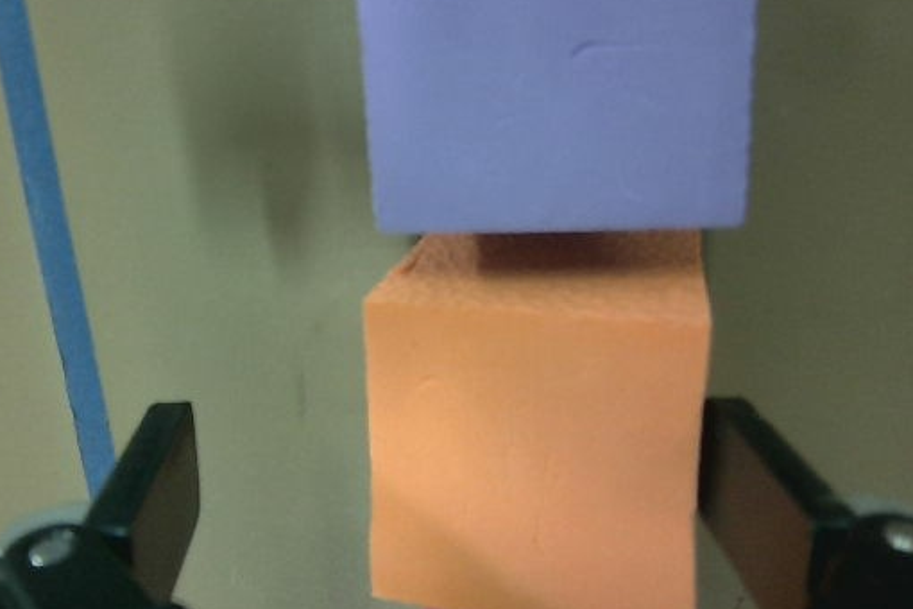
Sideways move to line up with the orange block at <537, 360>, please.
Close to 1.5 cm to the right.
